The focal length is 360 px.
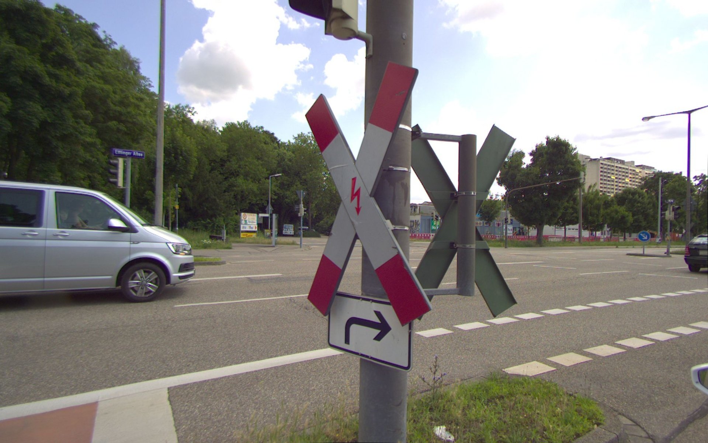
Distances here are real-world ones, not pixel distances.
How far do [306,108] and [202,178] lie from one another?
4217 cm

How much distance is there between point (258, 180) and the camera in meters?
58.9

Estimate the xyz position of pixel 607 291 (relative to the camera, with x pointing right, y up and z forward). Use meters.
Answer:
(5.79, -1.48, 8.37)

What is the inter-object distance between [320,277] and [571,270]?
8.42 metres

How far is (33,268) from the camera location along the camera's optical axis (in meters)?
5.62

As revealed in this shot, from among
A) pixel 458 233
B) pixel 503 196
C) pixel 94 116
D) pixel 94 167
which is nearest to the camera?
pixel 458 233

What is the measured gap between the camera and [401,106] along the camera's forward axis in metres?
1.72

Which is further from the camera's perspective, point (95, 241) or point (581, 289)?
point (581, 289)

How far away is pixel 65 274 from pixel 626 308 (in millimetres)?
9649

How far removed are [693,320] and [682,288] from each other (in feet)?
12.6

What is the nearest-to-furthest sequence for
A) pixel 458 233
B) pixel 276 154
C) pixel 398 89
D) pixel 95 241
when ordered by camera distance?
pixel 398 89 < pixel 458 233 < pixel 95 241 < pixel 276 154

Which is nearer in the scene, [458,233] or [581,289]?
[458,233]

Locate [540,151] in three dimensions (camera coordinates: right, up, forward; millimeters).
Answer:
(21573, 8228, 42655)

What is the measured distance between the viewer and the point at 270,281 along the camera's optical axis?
8505mm

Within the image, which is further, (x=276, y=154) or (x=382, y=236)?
(x=276, y=154)

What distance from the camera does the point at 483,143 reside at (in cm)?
241

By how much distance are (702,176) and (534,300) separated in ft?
281

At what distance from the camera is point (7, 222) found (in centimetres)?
609

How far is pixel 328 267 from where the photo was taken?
1130 cm

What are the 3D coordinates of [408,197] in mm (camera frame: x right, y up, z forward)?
(285, 140, 2012)

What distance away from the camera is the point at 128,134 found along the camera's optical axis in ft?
100

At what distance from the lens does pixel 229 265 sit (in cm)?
1130

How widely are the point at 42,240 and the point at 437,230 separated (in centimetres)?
635
